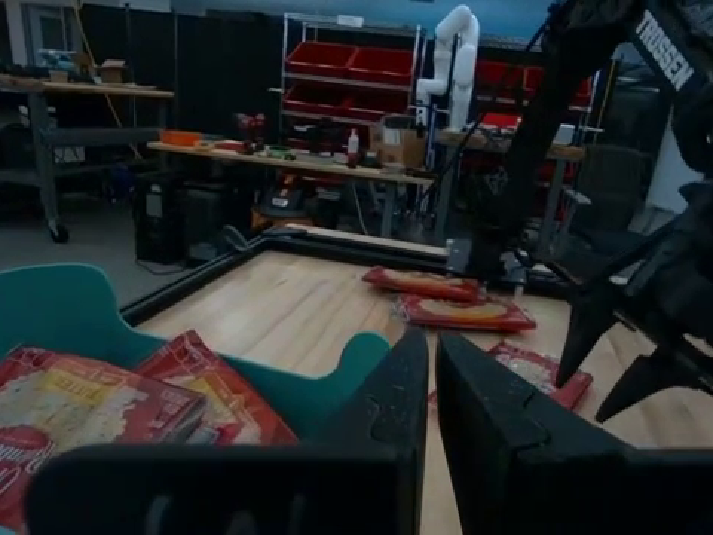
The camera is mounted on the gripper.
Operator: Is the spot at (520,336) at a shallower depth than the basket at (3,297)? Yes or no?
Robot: no
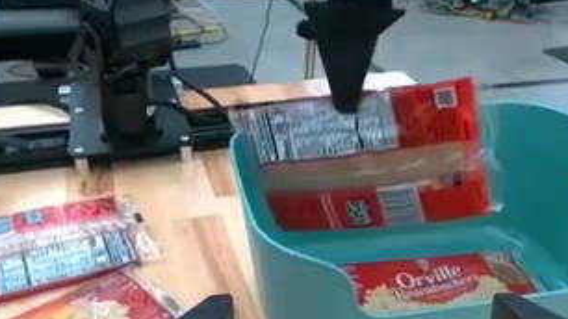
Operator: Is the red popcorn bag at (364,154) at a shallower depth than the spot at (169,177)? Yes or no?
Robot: yes
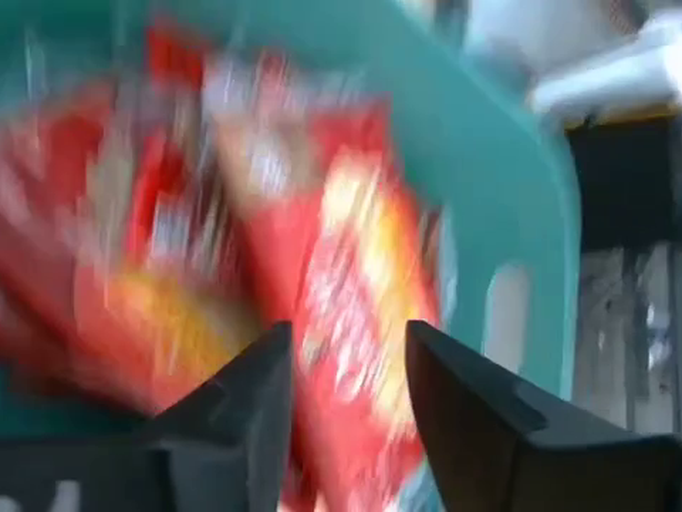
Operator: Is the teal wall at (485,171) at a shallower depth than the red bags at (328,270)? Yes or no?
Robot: no
